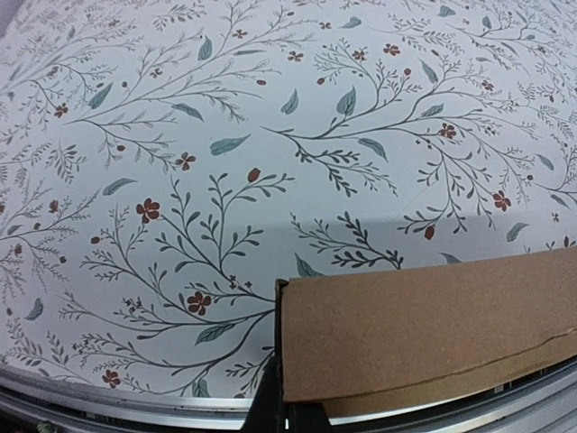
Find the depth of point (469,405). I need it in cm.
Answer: The distance from the camera to point (469,405) is 17.8 cm.
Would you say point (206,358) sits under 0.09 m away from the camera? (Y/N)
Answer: N
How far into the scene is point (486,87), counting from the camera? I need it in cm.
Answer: Relative to the camera, point (486,87) sits at a depth of 24.2 cm.
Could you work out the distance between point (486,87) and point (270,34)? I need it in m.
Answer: A straight line from point (486,87) to point (270,34) would be 0.218 m long.
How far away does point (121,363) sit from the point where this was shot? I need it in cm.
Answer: In this image, the depth of point (121,363) is roughly 18.0 cm.
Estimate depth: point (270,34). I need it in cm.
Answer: Seen from the camera, point (270,34) lies at a depth of 25.8 cm.
